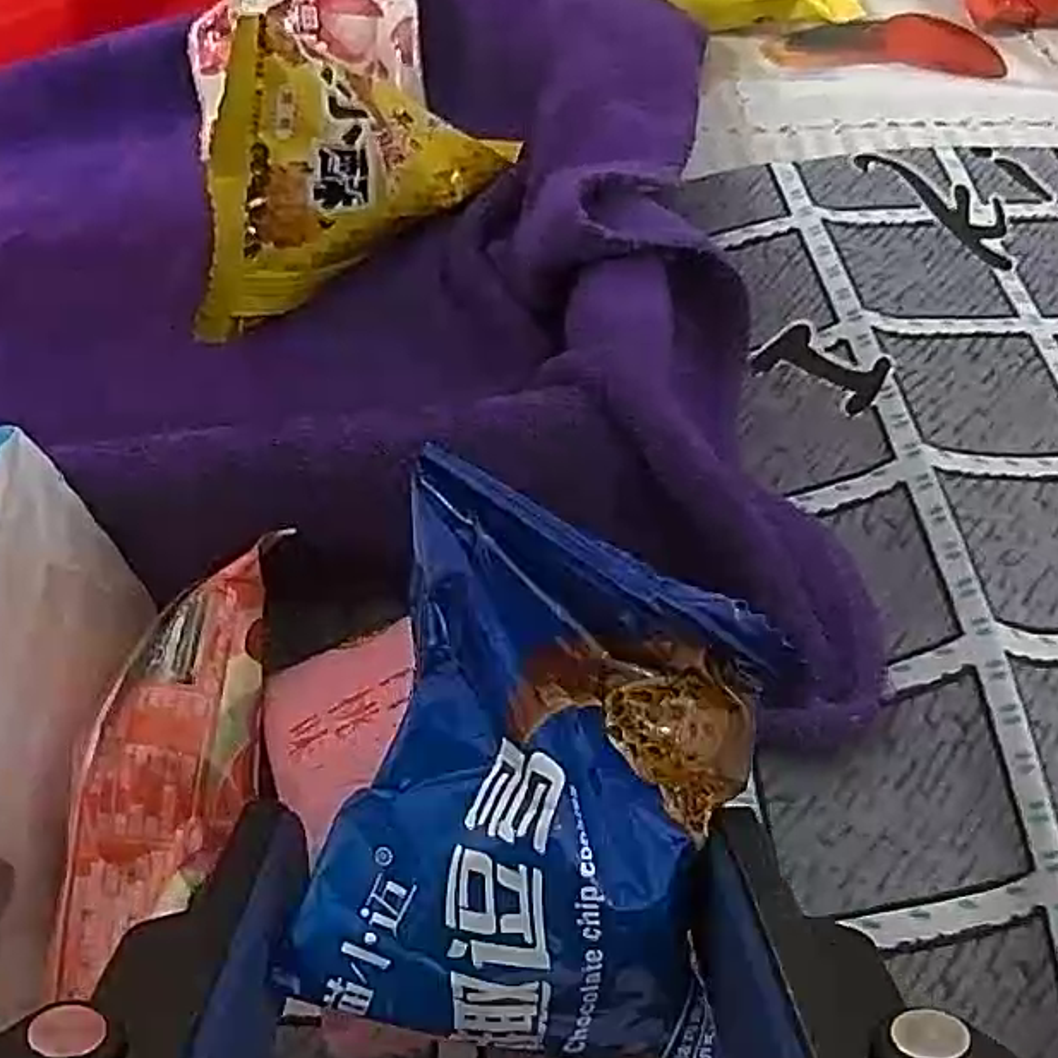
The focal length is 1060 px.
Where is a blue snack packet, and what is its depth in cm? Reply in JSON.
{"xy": [501, 894], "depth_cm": 10.0}
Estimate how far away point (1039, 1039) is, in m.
0.116
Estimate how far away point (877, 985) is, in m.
0.085
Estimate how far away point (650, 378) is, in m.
0.153
